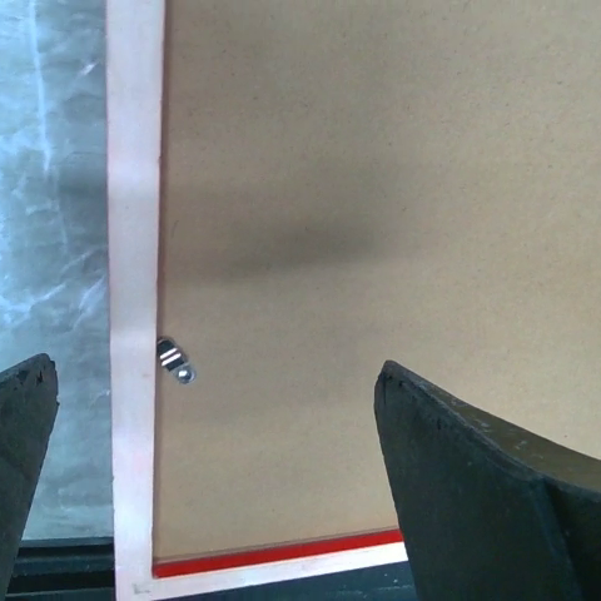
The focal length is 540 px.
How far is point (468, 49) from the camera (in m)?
0.18
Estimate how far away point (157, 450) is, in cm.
22.0
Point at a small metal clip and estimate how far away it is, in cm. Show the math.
Location: (174, 362)
Edge pixels: (157, 343), (193, 379)
Size in the image = sqrt((193 - 157)**2 + (379 - 343)**2) = 51 px
Real size ~ 2.0 cm
Depth = focal length * real size / size in the image = 540 * 2.0 / 51 = 21.2 cm
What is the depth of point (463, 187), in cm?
20.1
